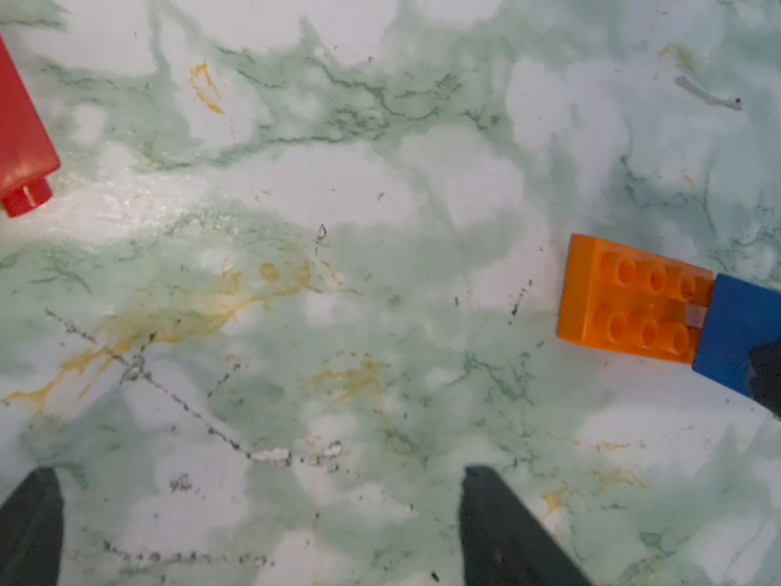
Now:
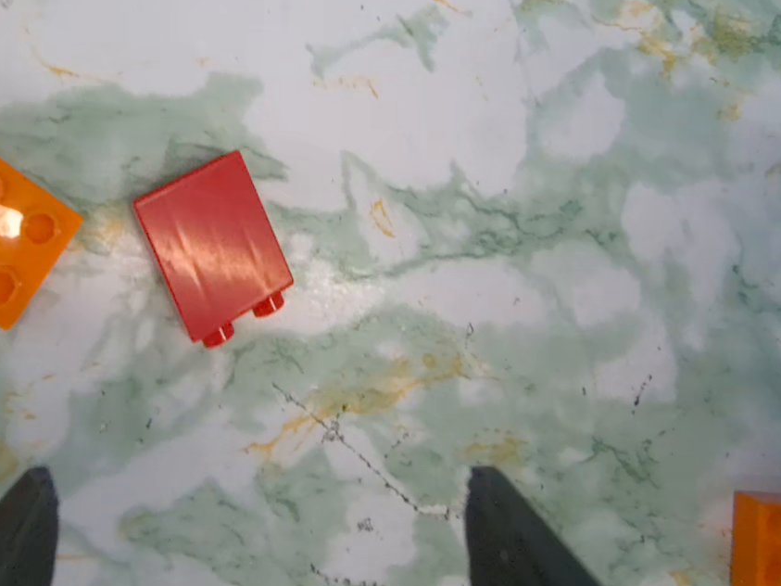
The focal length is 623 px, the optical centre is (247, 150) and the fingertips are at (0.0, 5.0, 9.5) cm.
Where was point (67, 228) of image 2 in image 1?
out of view
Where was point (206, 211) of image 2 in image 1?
out of view
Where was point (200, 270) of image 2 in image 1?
out of view
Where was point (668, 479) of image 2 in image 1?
[544, 395]
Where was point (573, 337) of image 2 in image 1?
[446, 238]
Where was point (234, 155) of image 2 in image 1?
out of view
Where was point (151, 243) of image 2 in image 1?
out of view
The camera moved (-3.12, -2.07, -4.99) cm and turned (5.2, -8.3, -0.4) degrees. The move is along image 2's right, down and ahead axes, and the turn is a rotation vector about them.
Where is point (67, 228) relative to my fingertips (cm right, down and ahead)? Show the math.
Match in image 1: out of view, so can't triangulate
Depth by eye ≈ 16.2 cm
Right of the camera = (x - centre x) · depth / focal length = (67 - 247) · 16.2 / 623 = -4.7 cm
Down from the camera = (y - centre y) · depth / focal length = (228 - 150) · 16.2 / 623 = 2.0 cm
From the fingertips = (right, down, depth) - fingertips = (-4.7, 2.0, 16.2) - (0.0, 5.0, 9.5) = (-4.7, -3.0, 6.7) cm
Between the fingers? no
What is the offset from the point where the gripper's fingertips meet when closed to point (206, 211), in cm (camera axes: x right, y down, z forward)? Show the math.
Match in image 1: out of view, so can't triangulate
Depth by eye ≈ 16.7 cm
Right of the camera = (x - centre x) · depth / focal length = (206 - 247) · 16.7 / 623 = -1.1 cm
Down from the camera = (y - centre y) · depth / focal length = (211 - 150) · 16.7 / 623 = 1.6 cm
From the fingertips = (right, down, depth) - fingertips = (-1.1, 1.6, 16.7) - (0.0, 5.0, 9.5) = (-1.1, -3.4, 7.2) cm
Between the fingers? no
